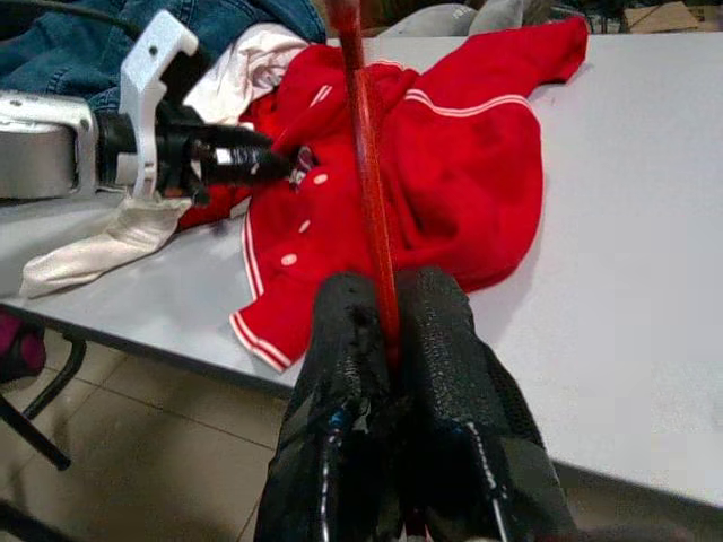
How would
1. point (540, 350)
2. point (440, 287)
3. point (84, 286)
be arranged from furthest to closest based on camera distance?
point (84, 286)
point (540, 350)
point (440, 287)

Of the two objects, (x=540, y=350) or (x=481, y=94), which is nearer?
(x=540, y=350)

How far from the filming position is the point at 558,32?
494mm

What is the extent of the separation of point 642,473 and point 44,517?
3.355 ft

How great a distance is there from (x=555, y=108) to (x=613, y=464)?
0.356 metres

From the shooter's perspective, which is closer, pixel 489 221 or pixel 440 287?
pixel 440 287

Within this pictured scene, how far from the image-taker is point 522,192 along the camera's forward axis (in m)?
0.323

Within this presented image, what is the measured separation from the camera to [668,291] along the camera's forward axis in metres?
0.285

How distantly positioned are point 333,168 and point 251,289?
0.370 ft

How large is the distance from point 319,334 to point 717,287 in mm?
322

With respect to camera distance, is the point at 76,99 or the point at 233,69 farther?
the point at 233,69

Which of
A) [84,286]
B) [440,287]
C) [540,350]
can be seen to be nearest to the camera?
[440,287]

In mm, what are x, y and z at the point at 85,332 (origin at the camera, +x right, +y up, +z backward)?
(-204, -50, -334)

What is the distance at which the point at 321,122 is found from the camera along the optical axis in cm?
39.1

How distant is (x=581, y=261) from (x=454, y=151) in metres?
0.119

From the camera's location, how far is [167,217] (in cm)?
38.3

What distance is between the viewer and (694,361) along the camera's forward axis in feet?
0.800

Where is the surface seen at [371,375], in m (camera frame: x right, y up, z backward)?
(0.001, -0.015, -0.062)

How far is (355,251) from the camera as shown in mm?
306

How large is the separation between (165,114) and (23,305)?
204 millimetres

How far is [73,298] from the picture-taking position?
0.358 metres

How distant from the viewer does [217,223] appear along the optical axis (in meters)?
0.402

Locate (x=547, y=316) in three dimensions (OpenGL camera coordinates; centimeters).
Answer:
(10.8, -3.0, -26.4)
